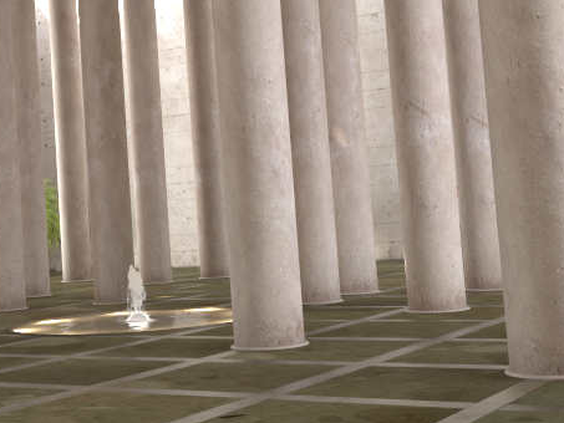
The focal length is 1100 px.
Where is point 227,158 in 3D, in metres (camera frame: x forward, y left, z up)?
(12.51, 0.62, 0.60)

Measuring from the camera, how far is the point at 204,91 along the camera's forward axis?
27.6 metres

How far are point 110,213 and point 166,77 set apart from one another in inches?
566

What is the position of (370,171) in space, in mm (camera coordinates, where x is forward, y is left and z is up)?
(30993, -2434, 1138)

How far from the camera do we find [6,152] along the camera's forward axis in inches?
808

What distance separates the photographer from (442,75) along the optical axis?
51.3 feet

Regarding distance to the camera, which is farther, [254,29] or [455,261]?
[455,261]

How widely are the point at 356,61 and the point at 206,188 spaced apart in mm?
8684

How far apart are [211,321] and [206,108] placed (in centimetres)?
1229

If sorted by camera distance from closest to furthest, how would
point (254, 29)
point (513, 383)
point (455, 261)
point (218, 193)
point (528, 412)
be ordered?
point (528, 412) → point (513, 383) → point (254, 29) → point (455, 261) → point (218, 193)

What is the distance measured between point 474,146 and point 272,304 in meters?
7.53

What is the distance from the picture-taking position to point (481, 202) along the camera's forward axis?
1876cm

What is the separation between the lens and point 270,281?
486 inches

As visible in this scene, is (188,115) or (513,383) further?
(188,115)

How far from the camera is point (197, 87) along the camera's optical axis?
27602mm

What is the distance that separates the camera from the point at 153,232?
87.4 feet

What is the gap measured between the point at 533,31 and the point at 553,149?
995 millimetres

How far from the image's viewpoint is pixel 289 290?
12438 mm

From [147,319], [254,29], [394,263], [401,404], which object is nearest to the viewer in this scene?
[401,404]

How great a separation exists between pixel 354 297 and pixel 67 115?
13.8 m

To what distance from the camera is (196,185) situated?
2778 centimetres

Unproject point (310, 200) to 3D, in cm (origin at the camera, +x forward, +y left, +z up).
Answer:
(1804, -46, 18)

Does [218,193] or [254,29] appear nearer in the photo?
[254,29]
